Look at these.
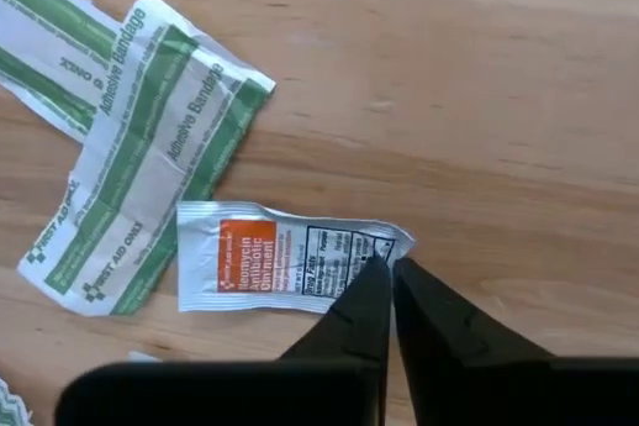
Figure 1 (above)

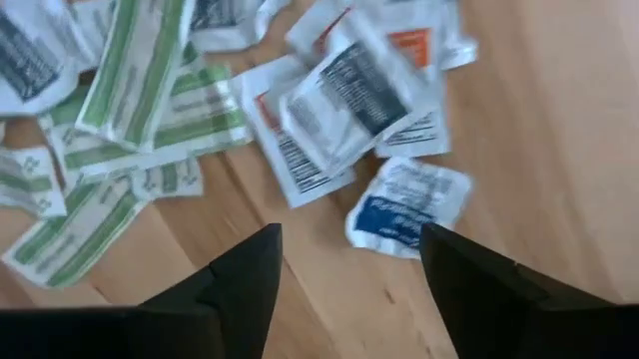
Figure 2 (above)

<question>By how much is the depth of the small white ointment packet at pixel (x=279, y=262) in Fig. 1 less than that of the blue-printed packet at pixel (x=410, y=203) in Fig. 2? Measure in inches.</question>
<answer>1.9</answer>
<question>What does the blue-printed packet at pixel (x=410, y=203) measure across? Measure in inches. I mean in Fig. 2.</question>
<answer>1.8</answer>
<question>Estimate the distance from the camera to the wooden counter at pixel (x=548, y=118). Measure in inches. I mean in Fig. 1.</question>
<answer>3.4</answer>
